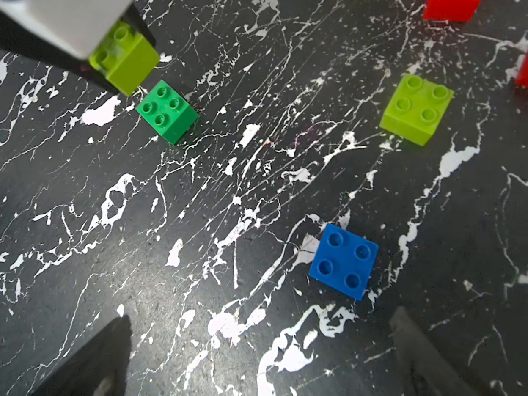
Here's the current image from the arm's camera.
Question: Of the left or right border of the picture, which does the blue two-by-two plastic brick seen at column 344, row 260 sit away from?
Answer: Left.

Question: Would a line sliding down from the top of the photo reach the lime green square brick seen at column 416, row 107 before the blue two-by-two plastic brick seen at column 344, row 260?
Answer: Yes.

